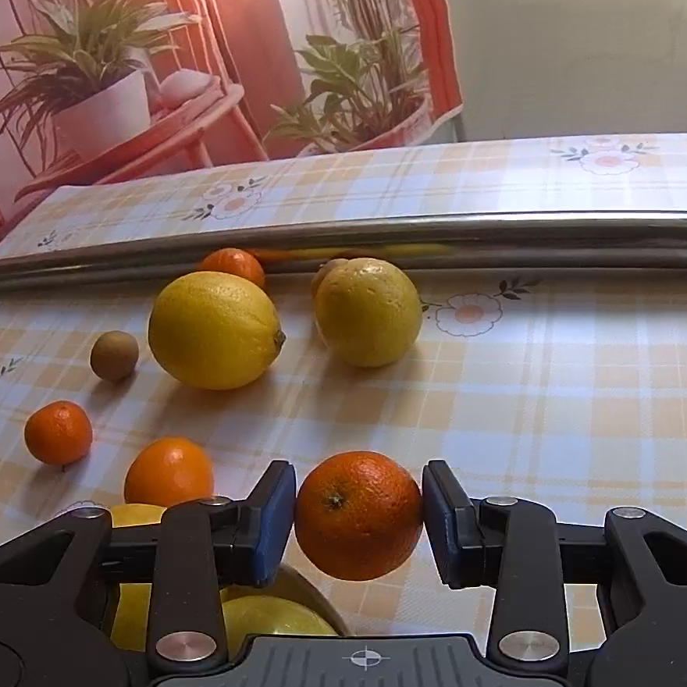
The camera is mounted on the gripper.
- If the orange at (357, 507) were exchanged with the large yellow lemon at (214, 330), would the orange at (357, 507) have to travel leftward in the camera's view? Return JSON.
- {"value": "yes"}
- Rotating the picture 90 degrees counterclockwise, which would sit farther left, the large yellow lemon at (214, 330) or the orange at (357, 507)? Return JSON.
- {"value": "the large yellow lemon"}
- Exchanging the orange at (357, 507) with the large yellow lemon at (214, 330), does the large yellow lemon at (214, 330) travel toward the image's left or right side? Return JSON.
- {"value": "right"}
